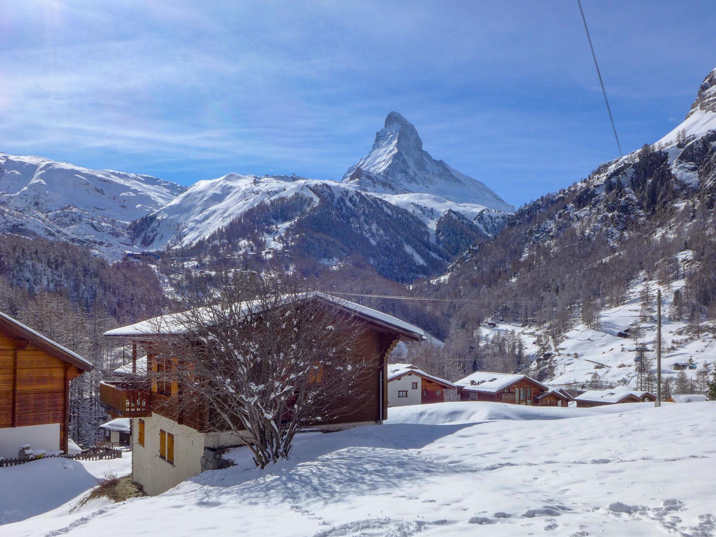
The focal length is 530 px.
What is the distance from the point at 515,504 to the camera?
6965mm

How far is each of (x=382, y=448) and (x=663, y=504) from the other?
679 cm

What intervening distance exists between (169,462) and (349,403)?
6.22 meters

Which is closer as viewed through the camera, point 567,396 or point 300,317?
point 300,317

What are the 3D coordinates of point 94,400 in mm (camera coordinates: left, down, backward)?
(24392, 12236, -49062)

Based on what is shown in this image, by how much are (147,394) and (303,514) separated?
11.7m

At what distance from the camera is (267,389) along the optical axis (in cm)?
1204

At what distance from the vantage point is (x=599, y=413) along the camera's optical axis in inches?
756

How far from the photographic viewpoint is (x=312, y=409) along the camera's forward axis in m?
14.1

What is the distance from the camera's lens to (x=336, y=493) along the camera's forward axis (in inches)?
344

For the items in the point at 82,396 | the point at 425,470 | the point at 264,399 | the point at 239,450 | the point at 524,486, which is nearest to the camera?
the point at 524,486

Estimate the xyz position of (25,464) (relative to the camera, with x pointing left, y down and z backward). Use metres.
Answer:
(10.17, 6.01, -16.23)

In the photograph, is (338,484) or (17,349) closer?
(338,484)

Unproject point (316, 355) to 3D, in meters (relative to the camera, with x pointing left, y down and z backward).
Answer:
(0.99, 2.07, -12.62)

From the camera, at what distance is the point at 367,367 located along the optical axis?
1641 cm

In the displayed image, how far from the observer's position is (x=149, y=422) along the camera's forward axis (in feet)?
62.5

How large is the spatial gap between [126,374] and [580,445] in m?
12.3

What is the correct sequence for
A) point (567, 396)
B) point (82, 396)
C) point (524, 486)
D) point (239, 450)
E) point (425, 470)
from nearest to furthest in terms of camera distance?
point (524, 486), point (425, 470), point (239, 450), point (82, 396), point (567, 396)

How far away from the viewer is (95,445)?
137 feet

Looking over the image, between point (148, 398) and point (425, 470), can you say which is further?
point (148, 398)

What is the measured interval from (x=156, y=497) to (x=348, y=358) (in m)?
5.80

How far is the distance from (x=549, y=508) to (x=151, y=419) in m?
15.7

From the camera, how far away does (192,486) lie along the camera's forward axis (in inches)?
462
